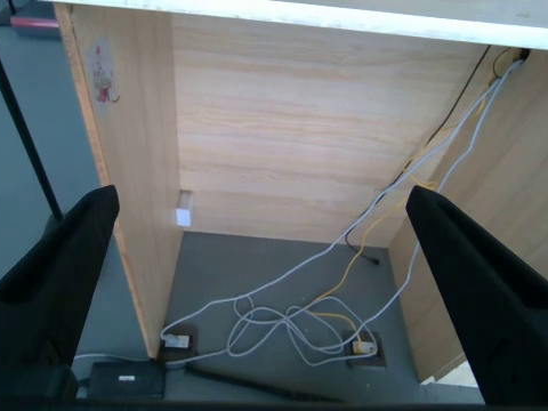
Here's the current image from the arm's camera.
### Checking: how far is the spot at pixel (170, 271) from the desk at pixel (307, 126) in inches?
~22.8 inches.

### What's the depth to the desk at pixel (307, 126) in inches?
~40.4 inches.

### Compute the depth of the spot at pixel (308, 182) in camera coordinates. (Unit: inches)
~46.3 inches.

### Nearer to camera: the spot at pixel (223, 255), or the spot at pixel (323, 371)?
The spot at pixel (323, 371).

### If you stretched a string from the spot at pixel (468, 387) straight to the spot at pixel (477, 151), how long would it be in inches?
~26.0 inches.

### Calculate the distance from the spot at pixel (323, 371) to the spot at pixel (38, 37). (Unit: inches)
~79.1 inches.

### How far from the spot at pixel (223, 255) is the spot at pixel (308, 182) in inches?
~15.1 inches.

